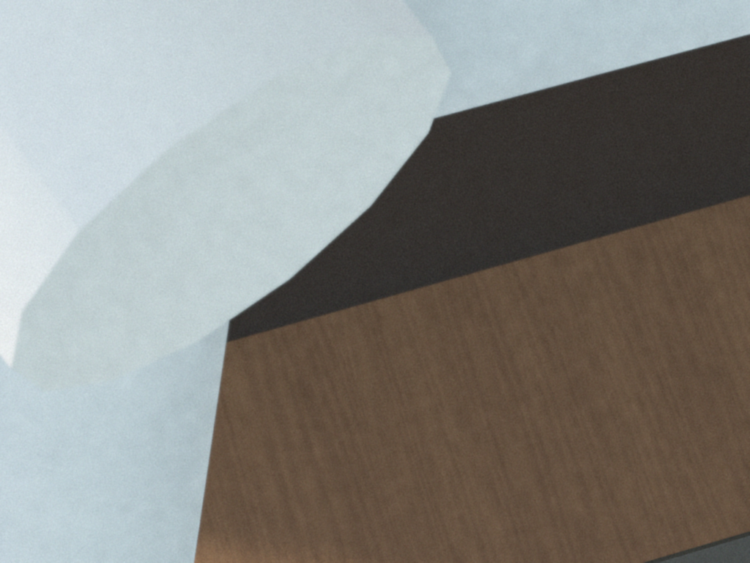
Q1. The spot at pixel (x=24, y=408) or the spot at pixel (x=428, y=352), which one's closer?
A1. the spot at pixel (x=24, y=408)

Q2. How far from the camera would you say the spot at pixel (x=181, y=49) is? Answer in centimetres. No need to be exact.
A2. 42 cm

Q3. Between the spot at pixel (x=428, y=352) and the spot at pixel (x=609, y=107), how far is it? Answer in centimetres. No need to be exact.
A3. 22 cm

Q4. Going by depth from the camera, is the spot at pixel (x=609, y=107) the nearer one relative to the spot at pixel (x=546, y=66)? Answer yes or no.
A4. no

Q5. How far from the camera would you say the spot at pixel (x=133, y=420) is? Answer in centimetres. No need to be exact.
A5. 54 cm

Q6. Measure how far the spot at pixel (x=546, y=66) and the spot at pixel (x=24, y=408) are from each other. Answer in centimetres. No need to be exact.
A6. 10 cm

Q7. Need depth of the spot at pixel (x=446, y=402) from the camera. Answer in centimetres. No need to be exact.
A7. 177 cm

